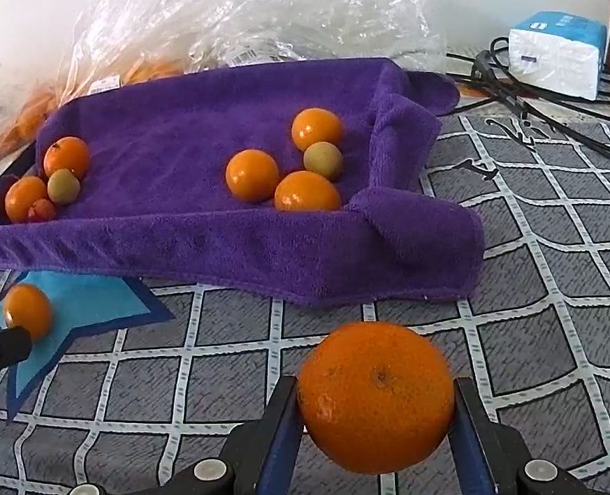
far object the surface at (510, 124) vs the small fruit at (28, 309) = the surface at (510, 124)
